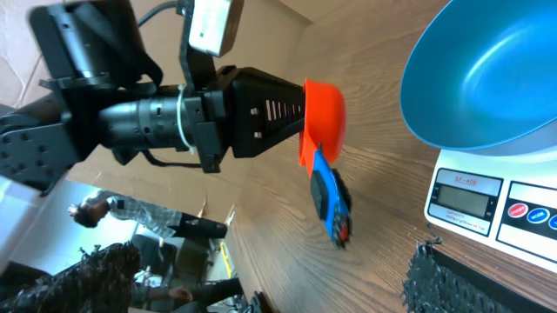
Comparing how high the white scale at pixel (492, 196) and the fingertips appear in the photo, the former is higher.
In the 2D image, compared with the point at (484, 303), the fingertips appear higher.
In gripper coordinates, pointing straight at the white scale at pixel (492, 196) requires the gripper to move down.
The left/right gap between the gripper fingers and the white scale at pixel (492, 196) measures 7.9 inches right.
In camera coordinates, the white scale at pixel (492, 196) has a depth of 10.3 inches.
